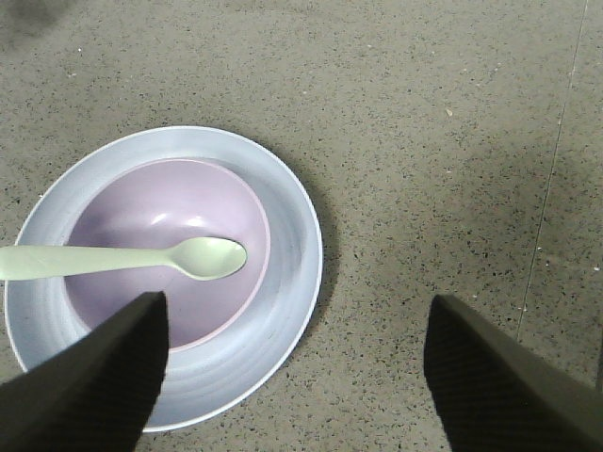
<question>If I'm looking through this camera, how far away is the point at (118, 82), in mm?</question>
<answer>451 mm</answer>
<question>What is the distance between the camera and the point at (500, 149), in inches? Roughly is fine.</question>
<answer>16 in</answer>
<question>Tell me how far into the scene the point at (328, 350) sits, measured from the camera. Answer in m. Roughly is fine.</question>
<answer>0.33 m</answer>
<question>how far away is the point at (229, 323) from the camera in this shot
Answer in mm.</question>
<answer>280 mm</answer>
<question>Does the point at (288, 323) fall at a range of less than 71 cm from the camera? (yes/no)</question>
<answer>Yes</answer>
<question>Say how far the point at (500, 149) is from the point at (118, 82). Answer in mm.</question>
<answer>357 mm</answer>
